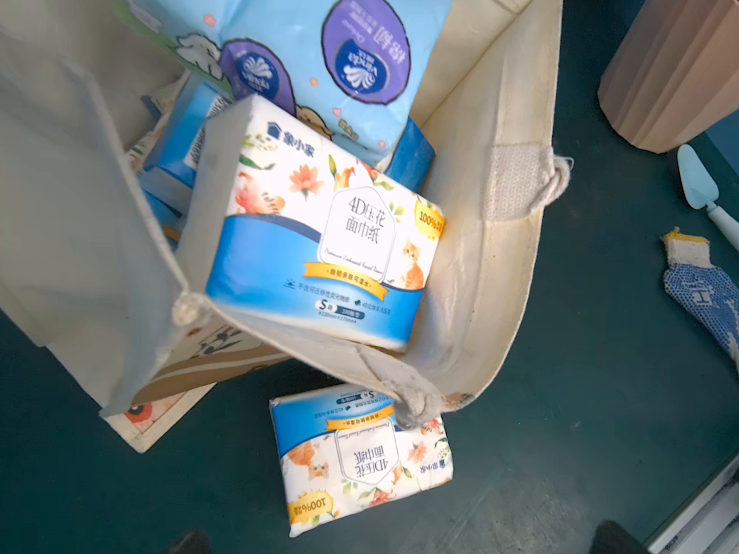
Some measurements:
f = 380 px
Operator: In this wrist-cam shot, is the glossy floral pack at (353, 464) right of the fingers?
Robot: Nope.
Operator: Exercise: find the lateral displacement from the fingertips to the tissue pack at (322, 237).
Robot: Left by 3.4 centimetres.
Operator: How far forward, along the gripper's axis, is the glossy floral pack at (353, 464) from the tips of the jaws?
Robot: 13.2 centimetres.
